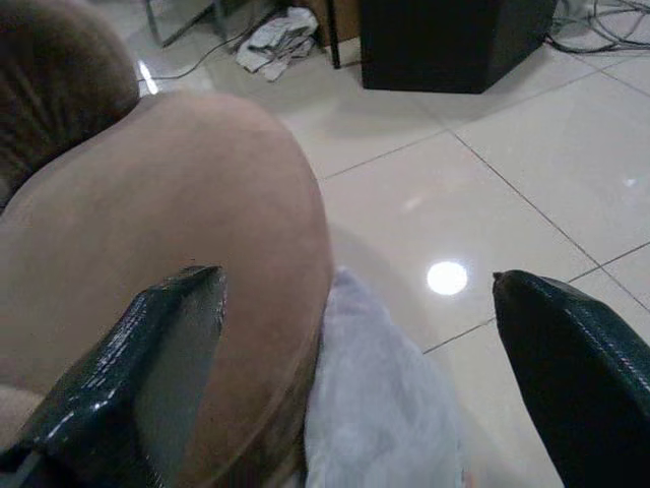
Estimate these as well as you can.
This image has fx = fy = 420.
| the point at (x=304, y=255) depth (from camera) (cm) | 50.2 |
| lens-to-point at (x=268, y=161) distance (cm) | 59.7 |
| camera-to-point at (x=230, y=149) distance (cm) | 60.6 |
